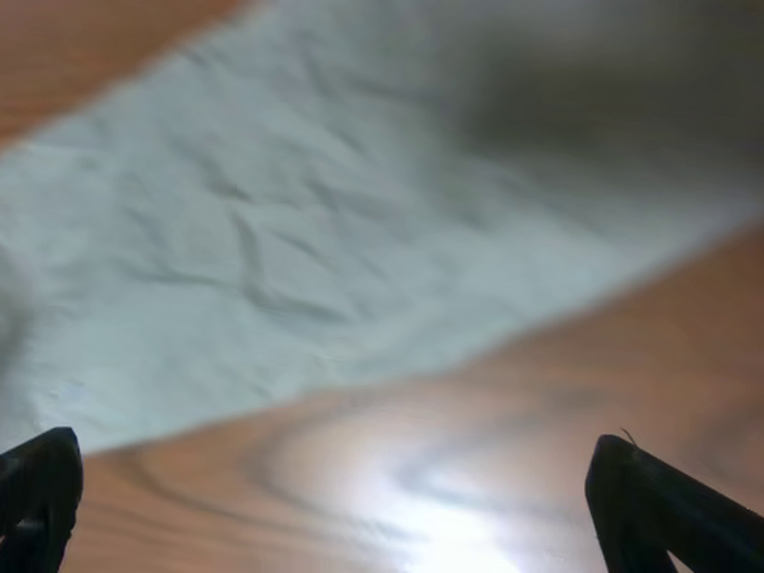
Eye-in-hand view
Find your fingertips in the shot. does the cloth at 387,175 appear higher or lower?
higher
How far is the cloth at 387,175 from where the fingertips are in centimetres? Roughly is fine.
22 cm
